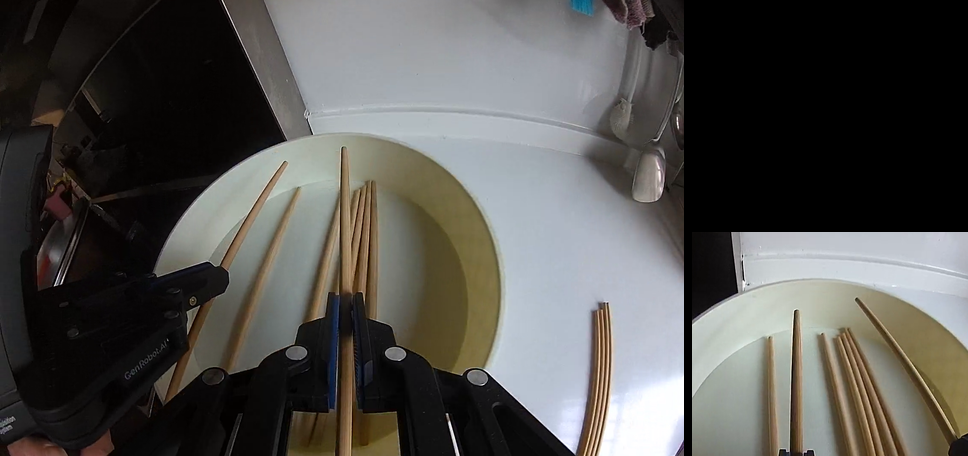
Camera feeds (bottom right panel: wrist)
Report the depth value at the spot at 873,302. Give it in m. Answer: about 0.244m
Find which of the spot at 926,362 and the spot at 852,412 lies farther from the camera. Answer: the spot at 926,362
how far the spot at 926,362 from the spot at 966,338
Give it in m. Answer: about 0.163m
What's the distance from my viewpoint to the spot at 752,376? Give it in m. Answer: about 0.215m
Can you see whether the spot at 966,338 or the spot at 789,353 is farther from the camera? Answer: the spot at 966,338
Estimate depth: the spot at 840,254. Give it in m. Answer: about 0.347m
